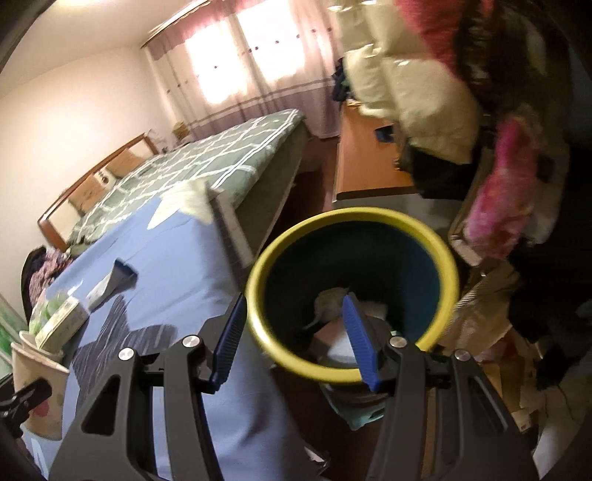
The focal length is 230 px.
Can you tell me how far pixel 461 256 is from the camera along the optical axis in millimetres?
255

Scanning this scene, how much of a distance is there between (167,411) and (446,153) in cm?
31.5

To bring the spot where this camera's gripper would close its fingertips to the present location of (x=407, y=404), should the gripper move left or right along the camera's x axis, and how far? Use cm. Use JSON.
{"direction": "right", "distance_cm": 3.1}

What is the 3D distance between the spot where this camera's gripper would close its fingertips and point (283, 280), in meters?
0.183

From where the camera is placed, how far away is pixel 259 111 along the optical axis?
105.27 inches

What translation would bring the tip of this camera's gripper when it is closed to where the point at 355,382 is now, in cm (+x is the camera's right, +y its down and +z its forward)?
(4.9, 7.6, 2.3)

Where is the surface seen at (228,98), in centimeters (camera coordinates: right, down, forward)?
(-90.2, -199.5, 260.3)

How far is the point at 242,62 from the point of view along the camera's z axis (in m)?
2.207

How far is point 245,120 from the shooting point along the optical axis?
2.805 m

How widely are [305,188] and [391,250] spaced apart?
5.885 ft

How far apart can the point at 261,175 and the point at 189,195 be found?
2.578ft

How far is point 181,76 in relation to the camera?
7.851 ft

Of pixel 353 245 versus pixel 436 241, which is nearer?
pixel 436 241

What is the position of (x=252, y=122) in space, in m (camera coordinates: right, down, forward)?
(-0.403, -1.167, 1.973)

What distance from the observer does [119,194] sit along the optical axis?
171.6 cm

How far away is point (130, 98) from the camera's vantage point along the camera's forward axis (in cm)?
212.3

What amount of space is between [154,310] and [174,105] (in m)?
3.771

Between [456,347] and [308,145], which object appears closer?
[456,347]

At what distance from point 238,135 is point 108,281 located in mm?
1708

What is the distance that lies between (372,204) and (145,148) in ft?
10.386

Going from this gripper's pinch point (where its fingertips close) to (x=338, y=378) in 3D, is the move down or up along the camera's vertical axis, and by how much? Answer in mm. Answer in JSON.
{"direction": "down", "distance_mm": 74}

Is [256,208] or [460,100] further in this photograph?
[256,208]

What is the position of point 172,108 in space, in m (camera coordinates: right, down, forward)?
(-1.925, -2.124, 2.768)

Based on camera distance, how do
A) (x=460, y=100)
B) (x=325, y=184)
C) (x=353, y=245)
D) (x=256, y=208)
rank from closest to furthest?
1. (x=460, y=100)
2. (x=353, y=245)
3. (x=256, y=208)
4. (x=325, y=184)

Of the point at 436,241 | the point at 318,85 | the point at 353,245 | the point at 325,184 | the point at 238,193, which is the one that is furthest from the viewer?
the point at 318,85

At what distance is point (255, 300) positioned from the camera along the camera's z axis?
0.810 feet

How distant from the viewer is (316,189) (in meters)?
1.974
